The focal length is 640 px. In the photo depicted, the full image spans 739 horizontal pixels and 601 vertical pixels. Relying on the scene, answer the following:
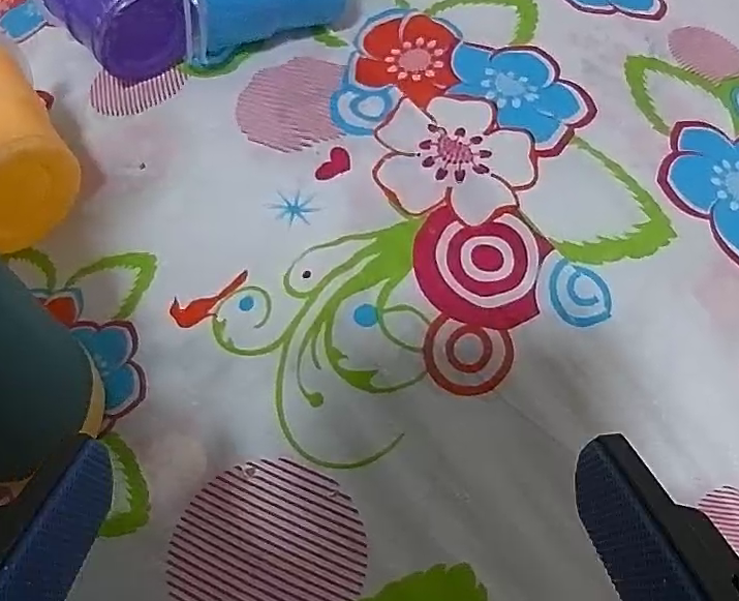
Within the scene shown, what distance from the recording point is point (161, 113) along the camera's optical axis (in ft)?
0.893

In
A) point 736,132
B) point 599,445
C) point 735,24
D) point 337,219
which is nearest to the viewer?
point 599,445

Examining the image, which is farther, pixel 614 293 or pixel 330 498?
pixel 614 293

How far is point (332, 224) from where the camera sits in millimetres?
234

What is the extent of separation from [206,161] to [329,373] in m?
0.111

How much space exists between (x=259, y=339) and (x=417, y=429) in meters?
0.060

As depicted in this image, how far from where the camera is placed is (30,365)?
15.0 cm

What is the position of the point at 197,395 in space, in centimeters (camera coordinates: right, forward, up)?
(-5.5, 19.9, -3.1)

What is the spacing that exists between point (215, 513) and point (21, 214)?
0.138 m

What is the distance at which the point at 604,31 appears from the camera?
0.979 feet

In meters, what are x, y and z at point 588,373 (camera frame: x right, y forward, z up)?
(0.071, 0.198, -0.024)

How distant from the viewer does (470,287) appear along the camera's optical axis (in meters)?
0.218

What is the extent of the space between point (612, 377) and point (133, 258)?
6.93 inches

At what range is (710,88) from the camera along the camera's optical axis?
275mm

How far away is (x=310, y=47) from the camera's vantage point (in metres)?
0.295

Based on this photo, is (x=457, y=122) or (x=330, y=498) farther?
(x=457, y=122)

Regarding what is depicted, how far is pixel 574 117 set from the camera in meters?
0.262

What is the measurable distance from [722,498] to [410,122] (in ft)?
0.620

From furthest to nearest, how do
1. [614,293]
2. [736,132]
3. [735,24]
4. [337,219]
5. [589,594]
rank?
[735,24] → [736,132] → [337,219] → [614,293] → [589,594]

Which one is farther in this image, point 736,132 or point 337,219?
point 736,132

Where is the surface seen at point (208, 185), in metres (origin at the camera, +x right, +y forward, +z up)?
(-0.065, 0.247, 0.046)

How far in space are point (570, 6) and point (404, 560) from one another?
0.291 meters

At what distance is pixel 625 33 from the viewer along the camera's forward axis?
0.980ft
